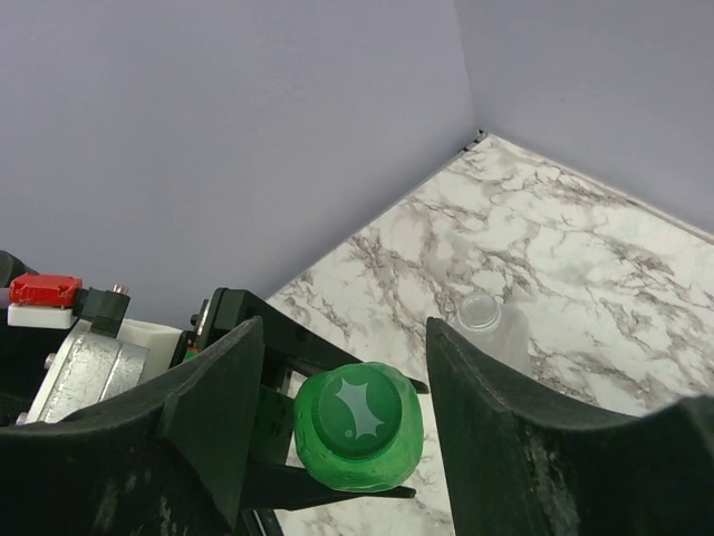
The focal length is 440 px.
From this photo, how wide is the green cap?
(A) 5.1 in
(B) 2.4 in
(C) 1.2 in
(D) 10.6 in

(C)

